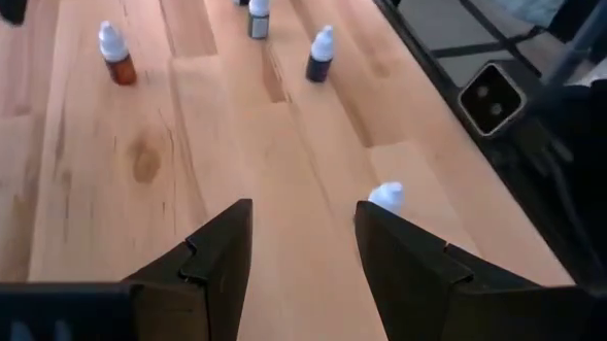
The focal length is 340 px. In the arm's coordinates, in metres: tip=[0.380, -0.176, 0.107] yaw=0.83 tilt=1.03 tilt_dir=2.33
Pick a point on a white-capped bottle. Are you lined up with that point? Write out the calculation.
White-capped bottle: at (385, 195)
Going straight down, the gripper lands at: (278, 303)
Gap right in the image ≈ 0.055 m
Gap up in the image ≈ 0.046 m
Image right, in the arm's axes = (cos(yaw), sin(yaw)) = (cos(0.83), sin(0.83)) = (0.675, 0.738)
Image up, in the arm's axes = (-sin(yaw), cos(yaw)) = (-0.738, 0.675)
Move = gap right × image right + gap up × image up = 0.055 × (0.675, 0.738) + 0.046 × (-0.738, 0.675) = (0.003, 0.072) m
New position = tip + move = (0.380, -0.176) + (0.003, 0.072) = (0.383, -0.104) m
Length of the move = √(0.003² + 0.072²) = 0.072 m
Lined up (within 0.02 m)? 0.072 ≥ 0.02, so no
